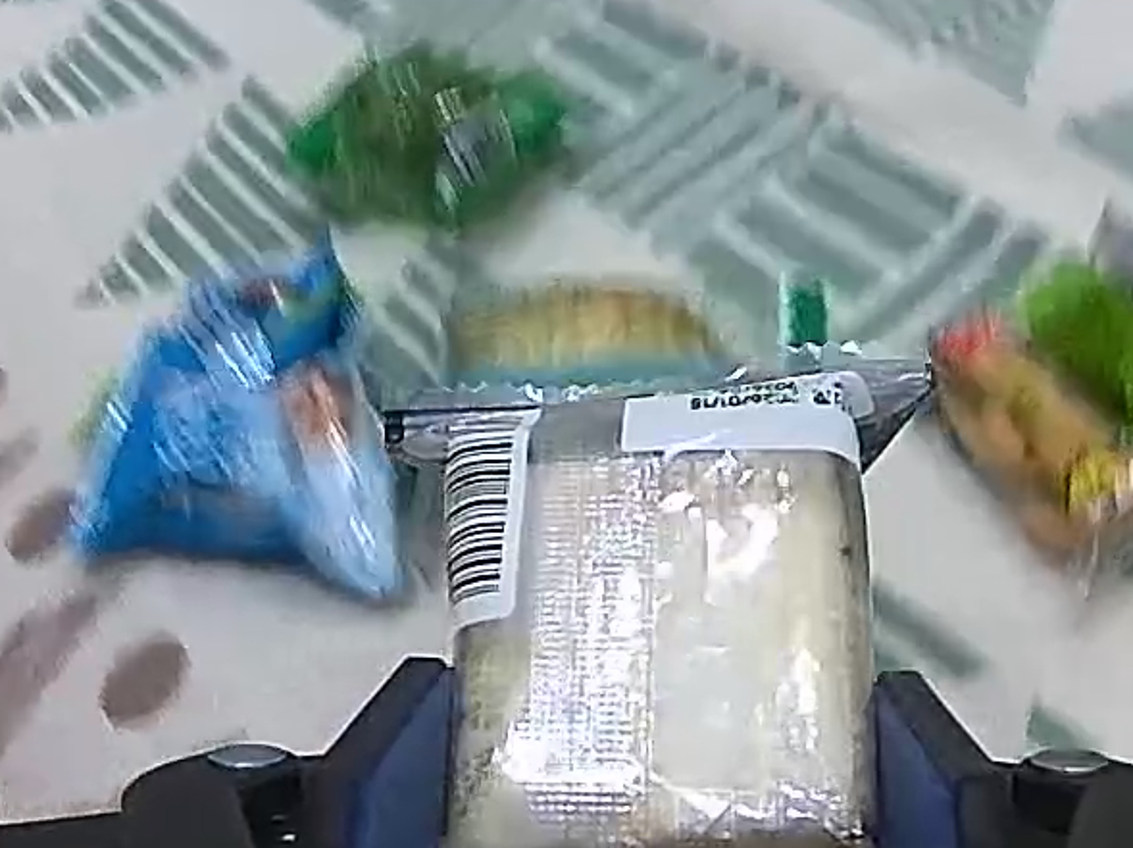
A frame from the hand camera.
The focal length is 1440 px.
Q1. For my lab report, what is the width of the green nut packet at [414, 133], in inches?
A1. 1.5 inches

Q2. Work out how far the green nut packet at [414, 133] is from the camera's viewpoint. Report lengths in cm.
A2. 30.1 centimeters

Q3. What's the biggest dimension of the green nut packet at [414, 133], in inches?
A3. 2.3 inches

